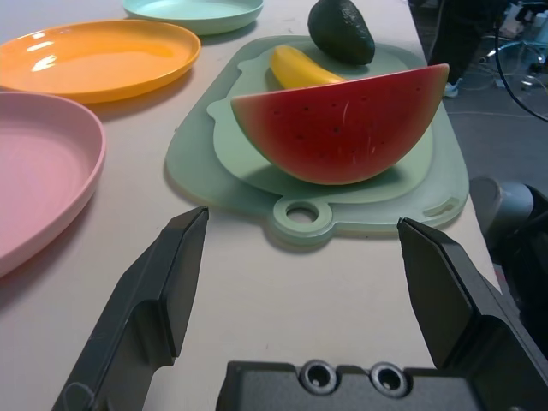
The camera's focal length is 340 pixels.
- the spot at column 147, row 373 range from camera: 0.084 meters
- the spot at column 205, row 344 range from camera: 0.150 meters
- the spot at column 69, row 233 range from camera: 0.194 meters
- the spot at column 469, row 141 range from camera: 1.731 meters
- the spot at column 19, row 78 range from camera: 0.317 meters
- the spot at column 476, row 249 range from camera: 0.189 meters
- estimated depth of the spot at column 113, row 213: 0.206 meters
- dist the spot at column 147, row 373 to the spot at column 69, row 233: 0.142 meters
